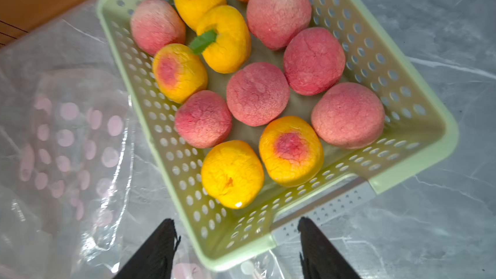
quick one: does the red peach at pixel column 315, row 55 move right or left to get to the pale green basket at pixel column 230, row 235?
Left
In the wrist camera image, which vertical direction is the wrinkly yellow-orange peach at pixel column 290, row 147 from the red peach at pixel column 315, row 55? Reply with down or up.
Down
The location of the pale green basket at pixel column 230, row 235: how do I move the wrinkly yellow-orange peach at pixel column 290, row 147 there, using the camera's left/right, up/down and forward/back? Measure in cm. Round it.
5 centimetres to the left; 8 centimetres down; 1 centimetre forward
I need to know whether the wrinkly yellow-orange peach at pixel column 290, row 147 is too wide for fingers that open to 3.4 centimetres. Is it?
Yes
